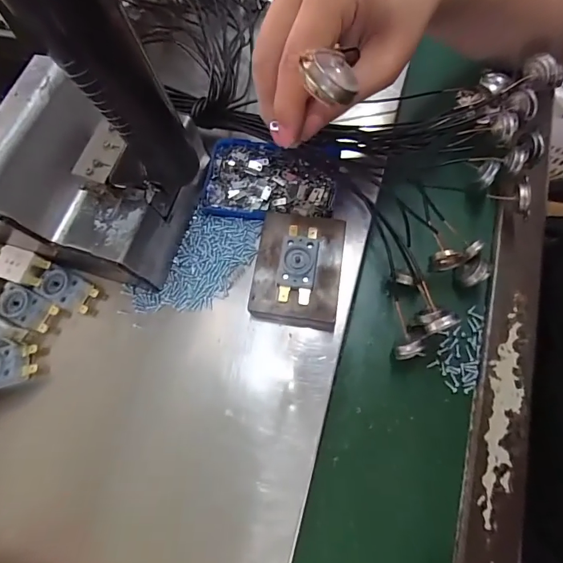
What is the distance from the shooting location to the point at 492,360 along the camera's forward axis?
0.327 meters

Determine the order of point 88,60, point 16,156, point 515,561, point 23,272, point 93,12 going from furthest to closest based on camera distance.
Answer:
point 23,272, point 515,561, point 16,156, point 88,60, point 93,12

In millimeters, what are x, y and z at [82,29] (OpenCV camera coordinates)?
(-81, -101, 150)

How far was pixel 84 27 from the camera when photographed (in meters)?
0.149

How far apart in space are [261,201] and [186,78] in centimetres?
21.5

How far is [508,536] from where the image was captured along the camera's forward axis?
0.987 feet

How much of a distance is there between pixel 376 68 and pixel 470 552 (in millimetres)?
310

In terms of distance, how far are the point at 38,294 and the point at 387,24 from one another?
32.2 cm

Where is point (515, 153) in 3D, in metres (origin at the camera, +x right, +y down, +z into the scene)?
(0.186, -0.103, 0.317)

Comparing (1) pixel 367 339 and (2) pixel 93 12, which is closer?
(2) pixel 93 12

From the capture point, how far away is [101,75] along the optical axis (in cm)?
17.8

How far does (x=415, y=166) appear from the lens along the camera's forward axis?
33.3 centimetres

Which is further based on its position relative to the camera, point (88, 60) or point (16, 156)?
point (16, 156)

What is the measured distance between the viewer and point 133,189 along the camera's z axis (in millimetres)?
278

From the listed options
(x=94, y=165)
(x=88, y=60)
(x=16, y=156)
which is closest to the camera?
(x=88, y=60)

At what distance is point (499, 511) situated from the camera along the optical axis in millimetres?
305

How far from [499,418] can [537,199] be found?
0.582ft

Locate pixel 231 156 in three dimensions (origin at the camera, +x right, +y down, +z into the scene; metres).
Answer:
(-0.045, -0.114, 0.355)

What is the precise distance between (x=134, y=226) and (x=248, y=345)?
12.7 centimetres

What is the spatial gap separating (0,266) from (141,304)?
0.408 feet

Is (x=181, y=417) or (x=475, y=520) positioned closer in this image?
(x=475, y=520)

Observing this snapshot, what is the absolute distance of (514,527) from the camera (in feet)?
0.988

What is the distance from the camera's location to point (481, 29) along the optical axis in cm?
28.2
